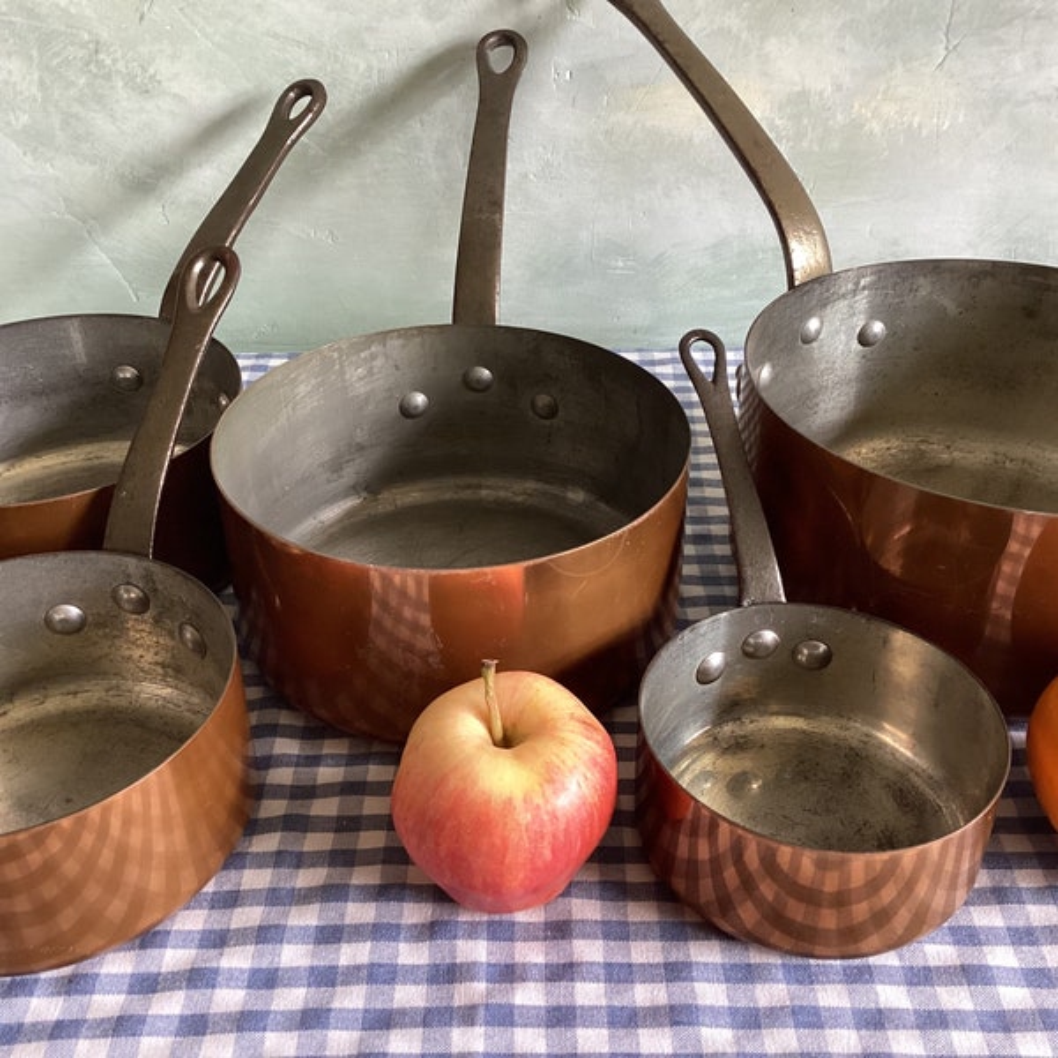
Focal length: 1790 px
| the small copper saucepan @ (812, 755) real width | 5 inches |
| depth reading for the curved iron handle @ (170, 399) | 25 inches |
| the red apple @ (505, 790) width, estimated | 3 inches |
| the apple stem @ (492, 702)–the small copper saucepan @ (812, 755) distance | 5 inches |
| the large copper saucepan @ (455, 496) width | 7 inches |
